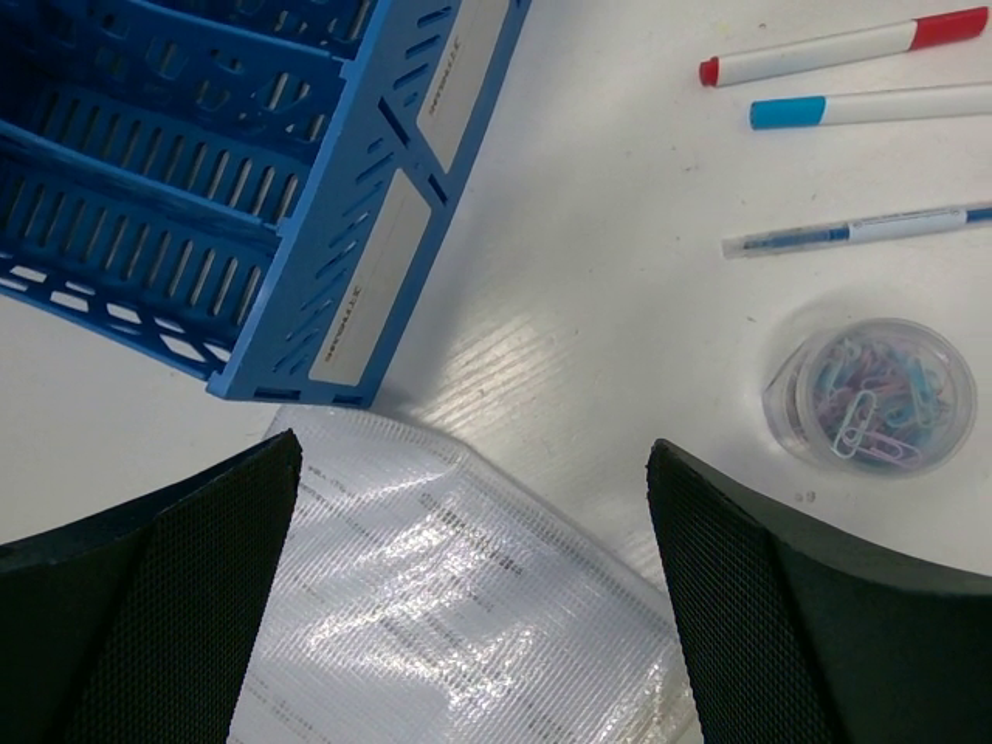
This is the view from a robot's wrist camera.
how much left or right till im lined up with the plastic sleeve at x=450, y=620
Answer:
1.5 cm left.
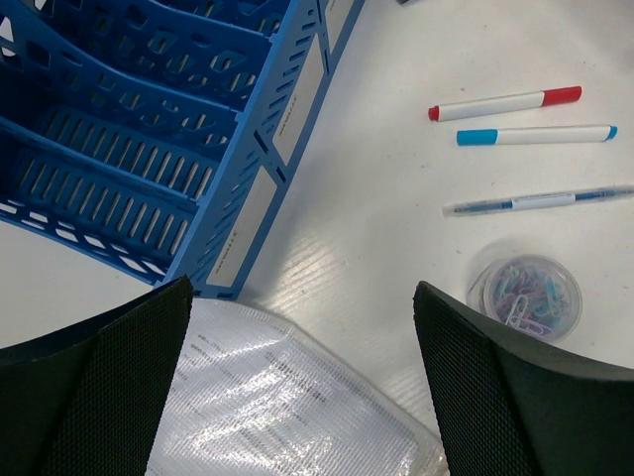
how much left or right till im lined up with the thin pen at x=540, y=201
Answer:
18.2 cm right.
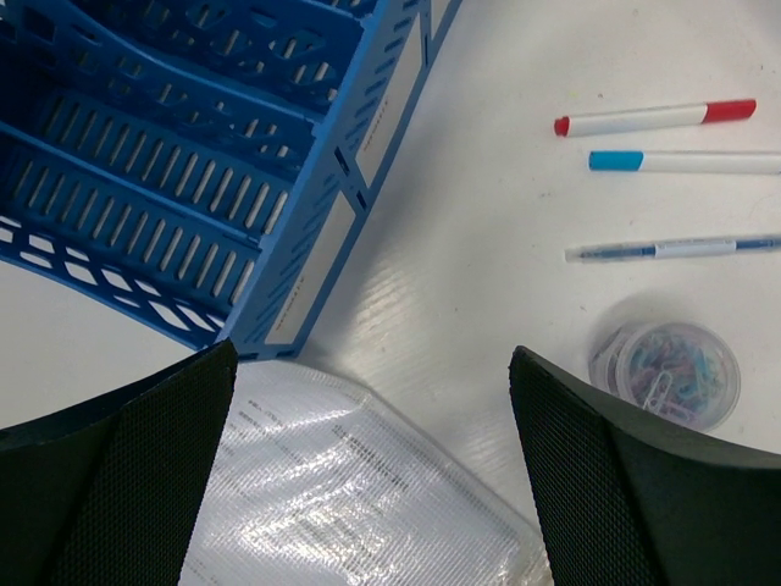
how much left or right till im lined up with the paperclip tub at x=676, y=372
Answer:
15.7 cm right.
